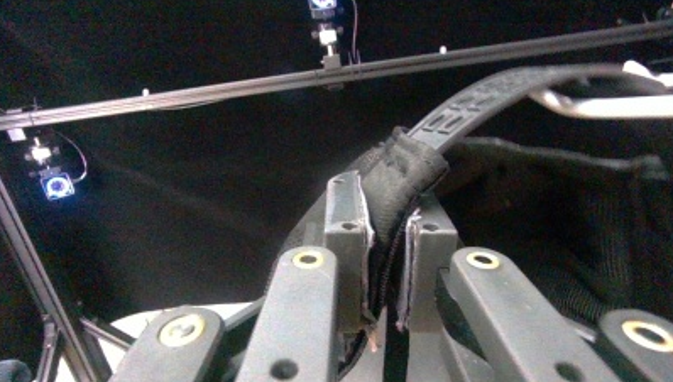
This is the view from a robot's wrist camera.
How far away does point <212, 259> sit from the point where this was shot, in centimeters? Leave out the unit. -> 131.3
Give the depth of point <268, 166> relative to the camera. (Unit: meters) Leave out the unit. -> 1.186
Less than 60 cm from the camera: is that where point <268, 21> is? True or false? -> false
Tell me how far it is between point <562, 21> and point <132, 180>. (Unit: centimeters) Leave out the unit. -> 141.1
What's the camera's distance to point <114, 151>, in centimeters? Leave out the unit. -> 117.6
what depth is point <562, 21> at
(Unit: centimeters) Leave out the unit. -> 104.8
